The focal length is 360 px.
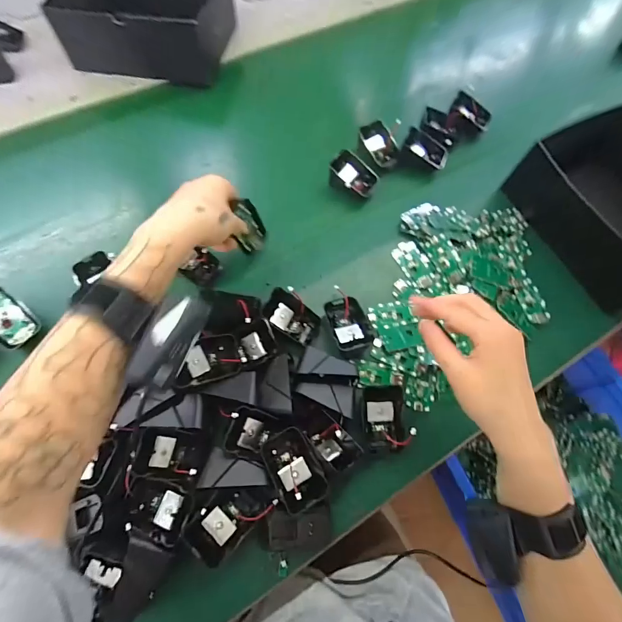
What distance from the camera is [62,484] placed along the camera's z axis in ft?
0.729

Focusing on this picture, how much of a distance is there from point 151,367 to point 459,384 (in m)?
0.241

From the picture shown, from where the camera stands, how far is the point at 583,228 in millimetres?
517

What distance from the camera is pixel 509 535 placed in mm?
287

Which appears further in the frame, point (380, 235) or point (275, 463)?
point (380, 235)

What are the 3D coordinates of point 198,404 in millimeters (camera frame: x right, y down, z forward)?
(-110, 91, 350)

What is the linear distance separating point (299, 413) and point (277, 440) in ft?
0.120

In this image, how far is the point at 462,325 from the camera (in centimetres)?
30.5

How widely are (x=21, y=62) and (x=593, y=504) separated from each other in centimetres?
126.7

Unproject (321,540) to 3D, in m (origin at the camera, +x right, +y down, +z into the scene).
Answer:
(0.010, 0.214, 0.335)

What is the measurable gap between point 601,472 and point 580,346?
1.197 feet

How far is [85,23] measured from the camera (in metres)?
0.531

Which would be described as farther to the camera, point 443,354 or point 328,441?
point 328,441

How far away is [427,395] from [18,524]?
35.7 centimetres

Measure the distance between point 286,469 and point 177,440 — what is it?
11.3 cm

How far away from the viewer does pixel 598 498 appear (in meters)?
0.655

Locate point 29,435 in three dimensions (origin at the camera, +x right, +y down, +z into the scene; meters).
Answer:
(-0.162, 0.071, 0.206)

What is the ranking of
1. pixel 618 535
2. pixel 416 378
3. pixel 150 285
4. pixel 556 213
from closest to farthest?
pixel 150 285, pixel 416 378, pixel 556 213, pixel 618 535

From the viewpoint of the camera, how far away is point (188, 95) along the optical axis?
62.8 cm

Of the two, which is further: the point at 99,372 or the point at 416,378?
the point at 416,378

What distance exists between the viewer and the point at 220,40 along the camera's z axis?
621 millimetres

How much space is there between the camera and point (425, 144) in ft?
1.784

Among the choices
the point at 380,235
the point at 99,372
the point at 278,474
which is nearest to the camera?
the point at 99,372
